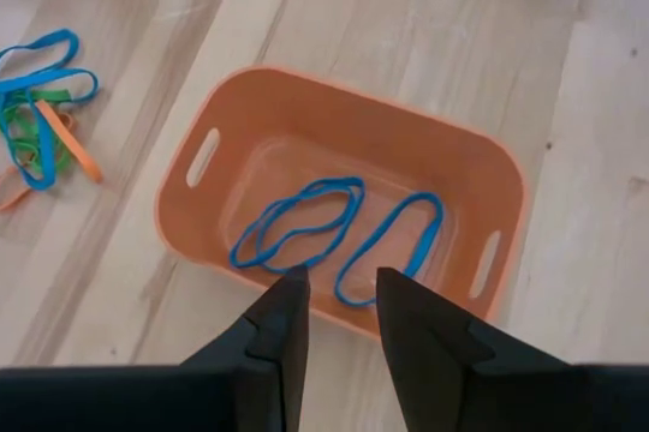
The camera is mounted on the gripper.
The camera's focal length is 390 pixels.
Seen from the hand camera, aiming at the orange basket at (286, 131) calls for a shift up.
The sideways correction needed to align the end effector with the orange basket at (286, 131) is twenty-two millimetres to the left.
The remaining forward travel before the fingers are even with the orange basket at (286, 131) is one hundred forty-one millimetres.
